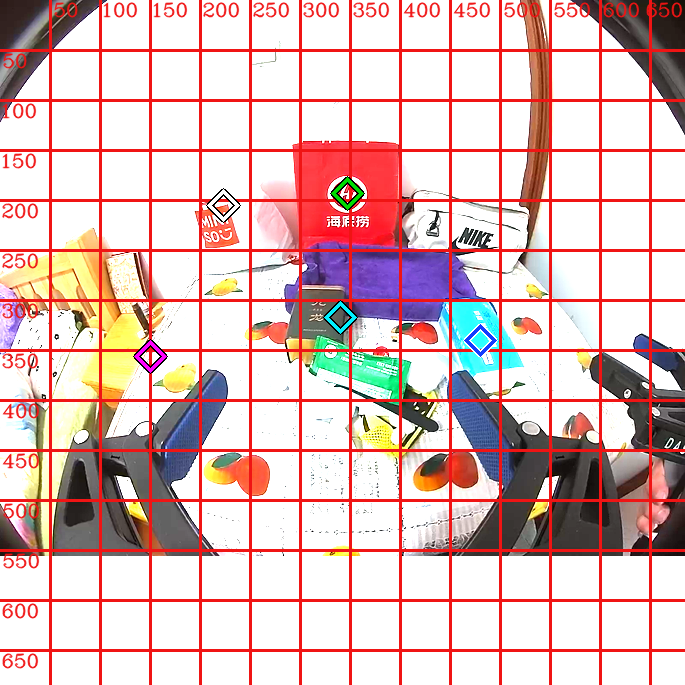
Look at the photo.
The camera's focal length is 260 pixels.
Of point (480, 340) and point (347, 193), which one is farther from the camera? Point (347, 193).
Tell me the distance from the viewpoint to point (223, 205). ~45.4 centimeters.
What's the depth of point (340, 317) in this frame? ~37.4 centimeters.
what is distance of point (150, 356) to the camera ~37.1 centimeters.
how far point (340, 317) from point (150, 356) ~34.4 centimeters.
